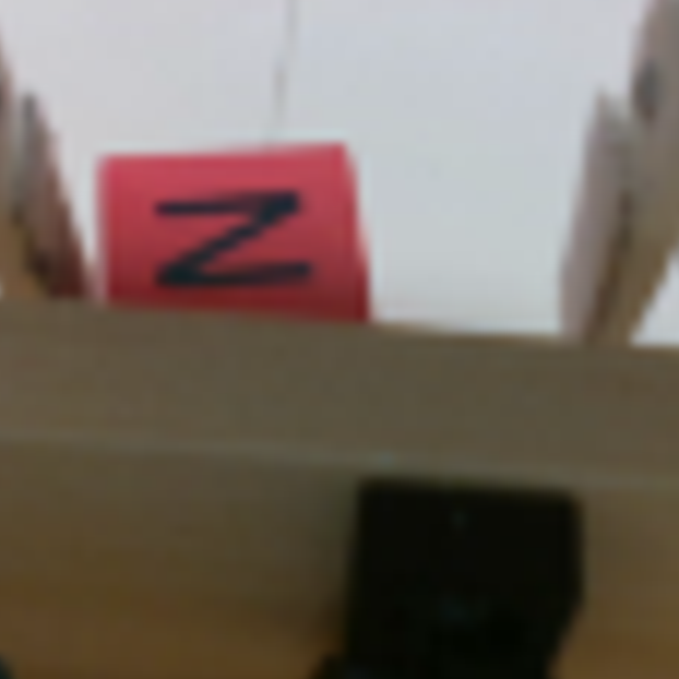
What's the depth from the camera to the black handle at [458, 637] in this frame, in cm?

Its depth is about 11.3 centimetres.

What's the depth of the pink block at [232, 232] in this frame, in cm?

Its depth is about 18.6 centimetres.

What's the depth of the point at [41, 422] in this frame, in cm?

Its depth is about 11.2 centimetres.

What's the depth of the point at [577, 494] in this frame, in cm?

Its depth is about 11.2 centimetres.

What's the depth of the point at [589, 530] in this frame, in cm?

Its depth is about 11.6 centimetres.

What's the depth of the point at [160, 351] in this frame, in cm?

Its depth is about 11.6 centimetres.

